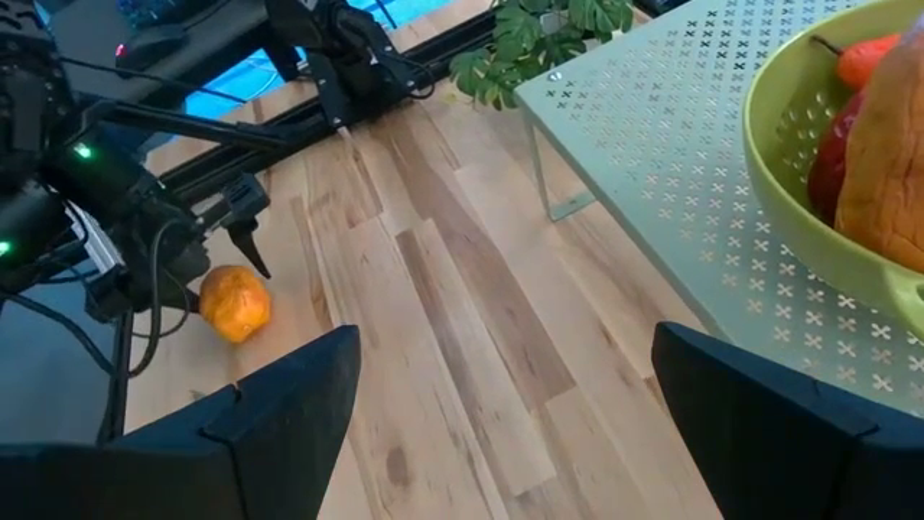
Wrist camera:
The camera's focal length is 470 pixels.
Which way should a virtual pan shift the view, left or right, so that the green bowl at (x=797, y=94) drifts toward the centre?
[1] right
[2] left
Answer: [1] right
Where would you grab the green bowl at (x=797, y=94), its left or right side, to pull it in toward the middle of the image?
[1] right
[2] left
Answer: [2] left
